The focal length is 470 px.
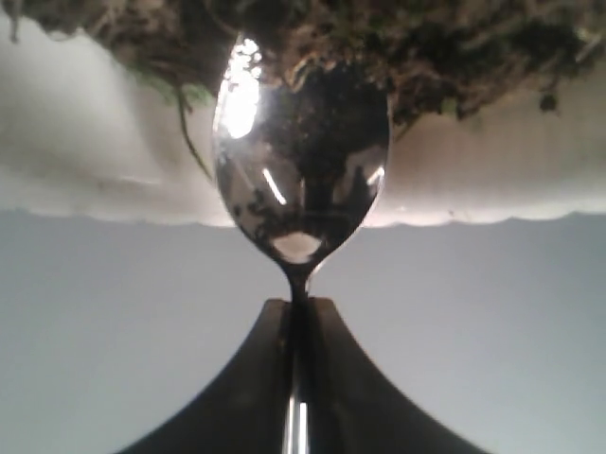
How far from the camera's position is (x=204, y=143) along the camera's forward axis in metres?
0.11

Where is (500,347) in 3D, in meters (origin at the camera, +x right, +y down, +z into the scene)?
(0.290, 0.205, 0.686)

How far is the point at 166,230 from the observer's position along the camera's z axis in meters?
0.64

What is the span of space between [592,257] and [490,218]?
28.85 inches

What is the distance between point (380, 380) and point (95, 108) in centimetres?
7.7

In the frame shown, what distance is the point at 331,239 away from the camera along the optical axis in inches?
4.51

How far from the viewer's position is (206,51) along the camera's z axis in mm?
99

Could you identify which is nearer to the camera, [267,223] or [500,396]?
[267,223]

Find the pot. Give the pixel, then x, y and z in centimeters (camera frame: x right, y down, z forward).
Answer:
[95,160], at (-4.5, -1.0, 10.1)

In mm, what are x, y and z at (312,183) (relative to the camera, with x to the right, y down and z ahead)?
(3, -6, 110)

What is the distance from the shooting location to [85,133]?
3.84 inches

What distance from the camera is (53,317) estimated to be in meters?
0.61

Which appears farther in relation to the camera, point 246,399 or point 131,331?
point 131,331

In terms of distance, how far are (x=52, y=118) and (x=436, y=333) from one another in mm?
661

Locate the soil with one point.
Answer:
(445, 46)

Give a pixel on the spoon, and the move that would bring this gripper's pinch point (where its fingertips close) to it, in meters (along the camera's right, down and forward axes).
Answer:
[300, 170], offset (0.000, -0.040, -0.011)

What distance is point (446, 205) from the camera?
0.386 feet

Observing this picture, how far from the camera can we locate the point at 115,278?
2.041 feet

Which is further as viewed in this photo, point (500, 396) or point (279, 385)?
point (500, 396)

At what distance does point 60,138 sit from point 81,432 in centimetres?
62.7
